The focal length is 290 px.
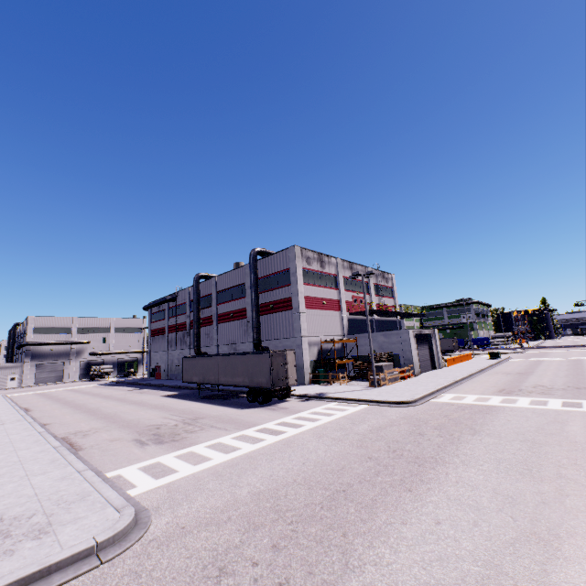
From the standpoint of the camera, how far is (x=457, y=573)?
5.14 m

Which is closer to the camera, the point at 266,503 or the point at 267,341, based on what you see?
the point at 266,503

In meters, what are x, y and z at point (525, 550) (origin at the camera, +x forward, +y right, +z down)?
(5.56, 4.40, 4.89)

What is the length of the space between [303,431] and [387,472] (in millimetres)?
5814

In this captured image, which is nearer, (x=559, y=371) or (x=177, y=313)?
(x=559, y=371)

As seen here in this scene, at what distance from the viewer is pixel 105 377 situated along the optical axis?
2808 inches

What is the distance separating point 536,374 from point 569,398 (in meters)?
12.1

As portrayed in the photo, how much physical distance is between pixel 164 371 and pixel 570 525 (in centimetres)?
5505

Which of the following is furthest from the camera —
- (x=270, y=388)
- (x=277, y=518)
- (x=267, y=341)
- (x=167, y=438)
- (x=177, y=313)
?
(x=177, y=313)

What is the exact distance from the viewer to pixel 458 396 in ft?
65.6

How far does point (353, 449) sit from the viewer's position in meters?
11.6

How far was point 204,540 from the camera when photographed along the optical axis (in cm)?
655

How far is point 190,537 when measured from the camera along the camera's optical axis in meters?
6.72

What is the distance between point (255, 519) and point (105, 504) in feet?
13.8

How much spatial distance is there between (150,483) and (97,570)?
159 inches

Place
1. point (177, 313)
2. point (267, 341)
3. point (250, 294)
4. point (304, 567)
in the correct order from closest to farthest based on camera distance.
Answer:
1. point (304, 567)
2. point (267, 341)
3. point (250, 294)
4. point (177, 313)

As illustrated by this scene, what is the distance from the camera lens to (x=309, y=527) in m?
6.74

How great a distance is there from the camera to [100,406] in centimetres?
2712

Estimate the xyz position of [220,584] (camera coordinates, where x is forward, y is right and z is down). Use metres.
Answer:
(5.28, -1.31, 5.25)

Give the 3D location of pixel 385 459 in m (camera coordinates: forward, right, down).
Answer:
(10.35, 3.25, 5.87)

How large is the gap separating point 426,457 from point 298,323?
2129 cm

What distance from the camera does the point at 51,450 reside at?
526 inches

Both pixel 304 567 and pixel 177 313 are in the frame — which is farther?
pixel 177 313
